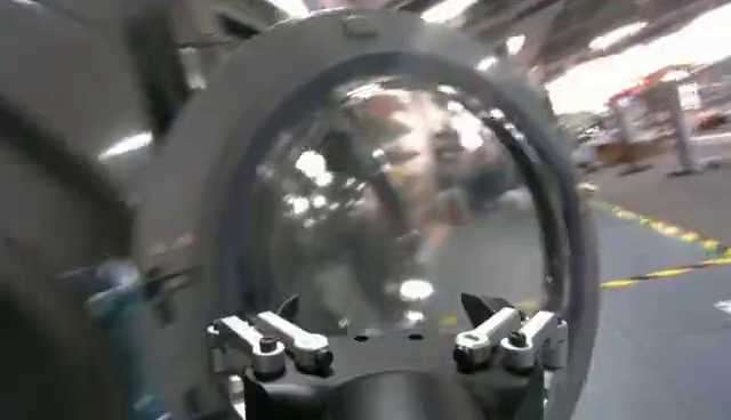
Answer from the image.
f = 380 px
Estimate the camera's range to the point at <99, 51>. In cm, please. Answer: 39.3cm
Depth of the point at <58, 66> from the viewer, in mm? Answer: 347mm
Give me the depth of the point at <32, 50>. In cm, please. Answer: 32.7cm
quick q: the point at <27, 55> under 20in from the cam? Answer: Yep
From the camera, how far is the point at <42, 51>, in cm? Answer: 33.5cm
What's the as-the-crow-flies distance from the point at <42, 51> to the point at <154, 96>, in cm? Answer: 11.8cm
